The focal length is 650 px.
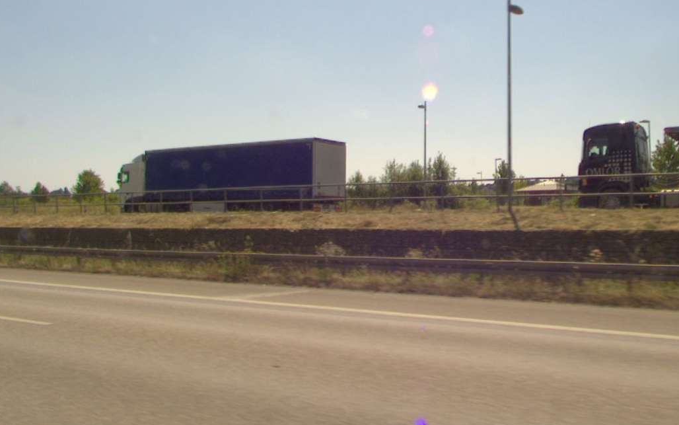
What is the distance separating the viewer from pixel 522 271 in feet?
44.7

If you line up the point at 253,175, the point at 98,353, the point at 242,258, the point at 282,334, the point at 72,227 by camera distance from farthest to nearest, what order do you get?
the point at 253,175 → the point at 72,227 → the point at 242,258 → the point at 282,334 → the point at 98,353

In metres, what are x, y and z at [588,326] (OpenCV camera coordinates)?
(3.82, 1.69, 9.59)

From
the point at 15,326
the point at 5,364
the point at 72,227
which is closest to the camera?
the point at 5,364

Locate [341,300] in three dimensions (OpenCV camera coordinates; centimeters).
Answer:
(6, 177, 1366)

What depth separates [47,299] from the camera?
566 inches

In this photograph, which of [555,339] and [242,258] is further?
[242,258]

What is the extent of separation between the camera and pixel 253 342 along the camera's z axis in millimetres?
8778

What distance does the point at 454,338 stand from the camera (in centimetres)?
876

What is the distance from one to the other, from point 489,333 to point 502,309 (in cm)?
289

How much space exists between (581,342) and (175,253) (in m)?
14.8

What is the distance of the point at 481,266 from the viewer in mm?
14172

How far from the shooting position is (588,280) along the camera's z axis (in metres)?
12.8

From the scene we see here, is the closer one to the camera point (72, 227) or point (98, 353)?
point (98, 353)

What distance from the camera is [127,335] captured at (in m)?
9.49

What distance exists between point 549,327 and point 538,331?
395 millimetres

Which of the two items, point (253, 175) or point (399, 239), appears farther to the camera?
point (253, 175)

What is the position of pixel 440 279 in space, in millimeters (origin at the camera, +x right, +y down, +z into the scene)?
(2448, 1565, 15444)

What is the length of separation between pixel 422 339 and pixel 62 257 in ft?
64.4

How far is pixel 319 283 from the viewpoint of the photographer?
655 inches

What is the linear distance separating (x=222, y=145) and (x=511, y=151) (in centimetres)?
2181

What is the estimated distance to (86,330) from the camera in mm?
10074

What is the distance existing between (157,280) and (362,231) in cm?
605
